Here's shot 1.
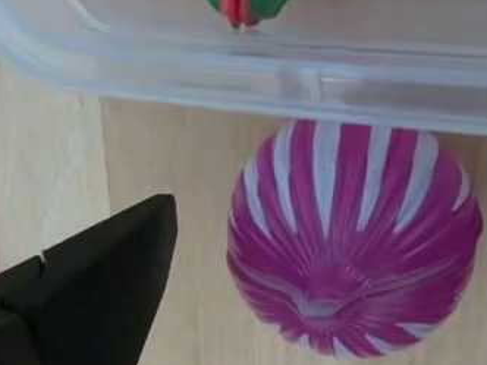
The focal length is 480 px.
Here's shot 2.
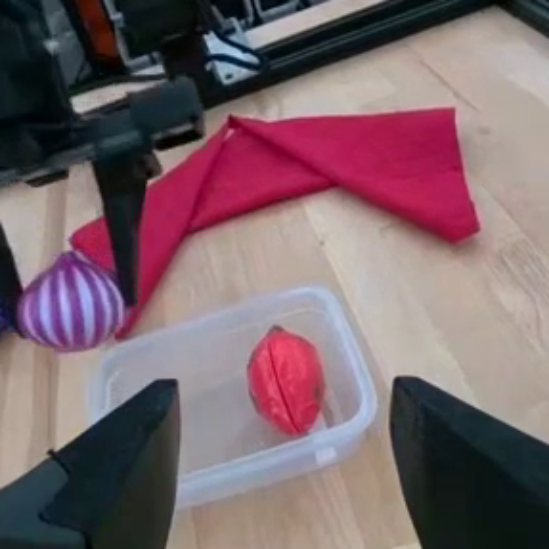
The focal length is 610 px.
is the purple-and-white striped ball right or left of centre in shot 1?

Right.

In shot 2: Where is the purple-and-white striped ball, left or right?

Left.

